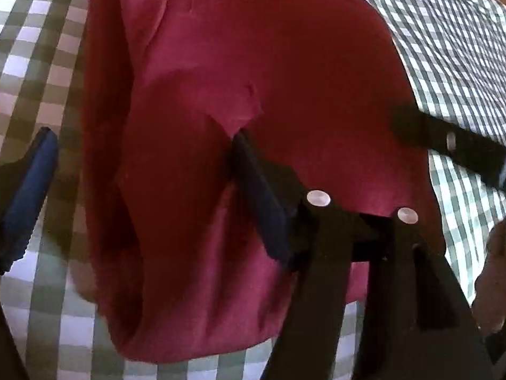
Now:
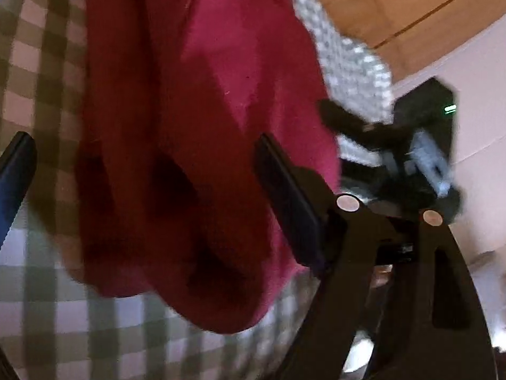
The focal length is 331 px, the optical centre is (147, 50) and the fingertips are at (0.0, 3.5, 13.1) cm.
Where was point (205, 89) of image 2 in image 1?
[171, 113]
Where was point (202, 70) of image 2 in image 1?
[169, 94]
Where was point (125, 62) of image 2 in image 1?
[108, 102]
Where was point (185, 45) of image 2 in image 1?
[146, 73]
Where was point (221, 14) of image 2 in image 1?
[207, 28]
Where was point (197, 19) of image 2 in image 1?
[165, 43]
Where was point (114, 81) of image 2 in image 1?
[99, 122]
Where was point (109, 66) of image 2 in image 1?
[96, 109]
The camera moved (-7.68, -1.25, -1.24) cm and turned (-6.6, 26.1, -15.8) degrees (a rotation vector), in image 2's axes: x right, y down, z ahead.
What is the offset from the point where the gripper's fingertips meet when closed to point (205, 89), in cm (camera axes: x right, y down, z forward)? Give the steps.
Same point in image 1: (171, 113)
Lens distortion: small
Without the rotation = (171, 113) rotated by (6.6, -26.1, 15.8) degrees = (2, 60)
Parallax in x = 2 - 205 = -203 px
Pixels from centre = 2 - 147 = -145 px
Depth = (focal length · move right - pixels from centre · move ahead) / parallax = (331 · (-7.68) - (-145) · (-1.24)) / (-203) = (-2542.08 - 179.8) / (-203) = -2721.88 / (-203) = 13.4 cm
Right of the camera = (x - centre x) · depth / focal length = (205 - 147) · 13.4 / 331 = 2.3 cm
Down from the camera = (y - centre y) · depth / focal length = (89 - 50) · 13.4 / 331 = 1.6 cm
Offset = (right, down, depth) - fingertips = (2.3, 1.6, 13.4) - (0.0, 3.5, 13.1) = (2.3, -1.9, 0.3) cm
Would closing now pinch that exact spot? maybe
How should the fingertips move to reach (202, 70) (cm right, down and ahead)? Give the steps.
Same point in image 1: (169, 94)
Lens distortion: small
Without the rotation = (169, 94) rotated by (6.6, -26.1, 15.8) degrees = (5, 40)
Parallax in x = 5 - 202 = -197 px
Pixels from centre = 5 - 147 = -142 px
Depth = (focal length · move right - pixels from centre · move ahead) / parallax = (331 · (-7.68) - (-142) · (-1.24)) / (-197) = (-2542.08 - 176.08) / (-197) = -2718.16 / (-197) = 13.8 cm
Right of the camera = (x - centre x) · depth / focal length = (202 - 147) · 13.8 / 331 = 2.3 cm
Down from the camera = (y - centre y) · depth / focal length = (70 - 50) · 13.8 / 331 = 0.8 cm
Offset = (right, down, depth) - fingertips = (2.3, 0.8, 13.8) - (0.0, 3.5, 13.1) = (2.3, -2.7, 0.7) cm
Would closing now pinch that exact spot? no
